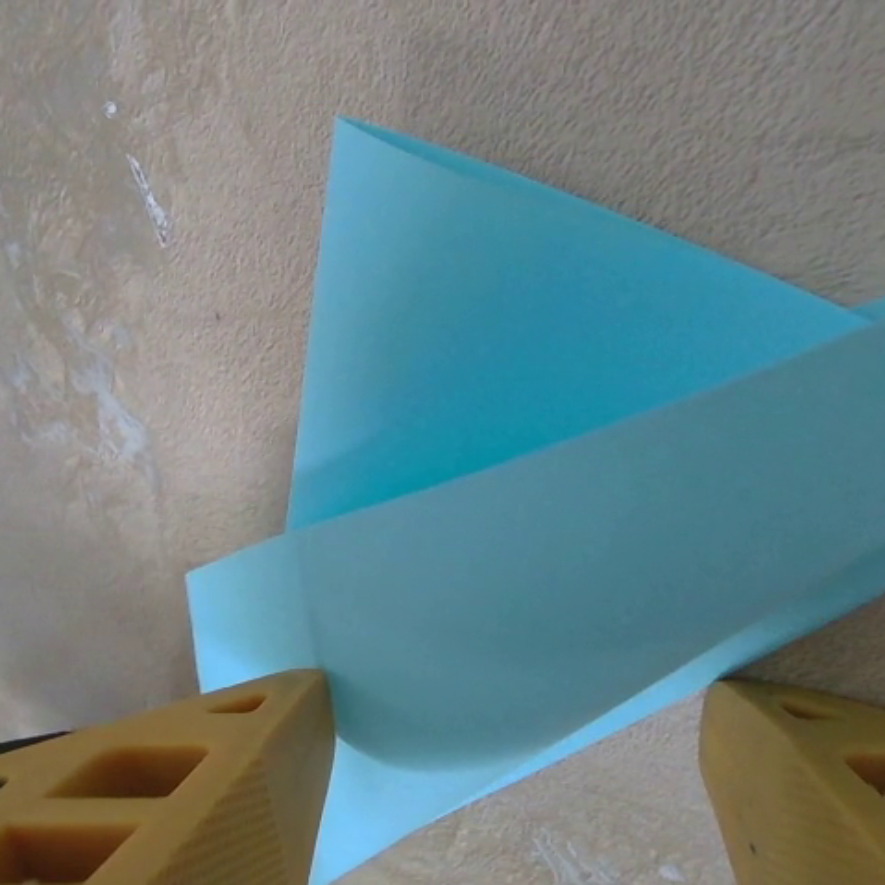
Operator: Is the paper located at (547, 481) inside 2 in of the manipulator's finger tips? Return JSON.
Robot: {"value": true}
